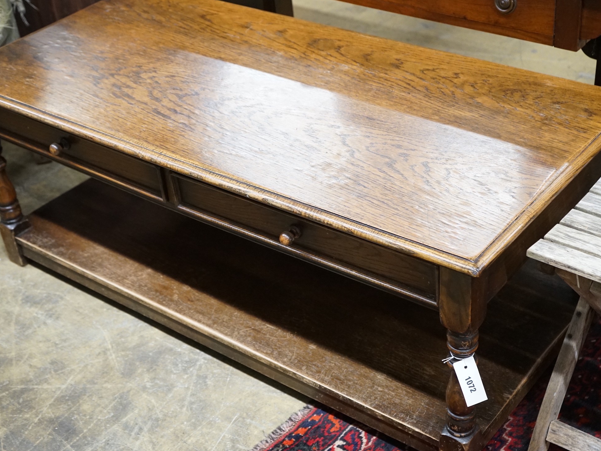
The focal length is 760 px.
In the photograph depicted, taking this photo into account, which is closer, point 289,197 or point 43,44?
point 289,197

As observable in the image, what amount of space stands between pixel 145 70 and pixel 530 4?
110 cm

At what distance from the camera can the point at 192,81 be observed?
6.99ft

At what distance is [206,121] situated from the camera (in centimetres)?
195

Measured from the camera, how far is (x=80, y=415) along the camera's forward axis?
2.13m

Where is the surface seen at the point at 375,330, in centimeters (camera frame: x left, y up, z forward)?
(-21, -29, 211)

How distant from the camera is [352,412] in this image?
1.95 metres

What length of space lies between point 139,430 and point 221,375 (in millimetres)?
284

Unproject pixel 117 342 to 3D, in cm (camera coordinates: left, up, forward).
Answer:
(57, -37, 237)

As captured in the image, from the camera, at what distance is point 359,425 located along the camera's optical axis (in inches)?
80.0

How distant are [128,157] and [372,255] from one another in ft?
2.51

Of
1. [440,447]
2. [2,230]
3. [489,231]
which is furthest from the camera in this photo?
[2,230]

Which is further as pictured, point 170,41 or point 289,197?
point 170,41

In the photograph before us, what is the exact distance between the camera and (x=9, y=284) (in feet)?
8.74

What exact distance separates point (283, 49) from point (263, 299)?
744 mm

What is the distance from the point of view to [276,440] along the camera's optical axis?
2.01 m

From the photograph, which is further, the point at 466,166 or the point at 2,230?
the point at 2,230

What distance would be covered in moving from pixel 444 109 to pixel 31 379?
1.43 meters

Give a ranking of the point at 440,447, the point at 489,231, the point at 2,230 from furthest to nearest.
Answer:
1. the point at 2,230
2. the point at 440,447
3. the point at 489,231

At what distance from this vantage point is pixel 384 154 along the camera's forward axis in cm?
177

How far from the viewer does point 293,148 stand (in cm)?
182

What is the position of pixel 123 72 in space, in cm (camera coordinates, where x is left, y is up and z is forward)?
(52, 45, 222)

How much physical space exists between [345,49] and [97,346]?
118cm
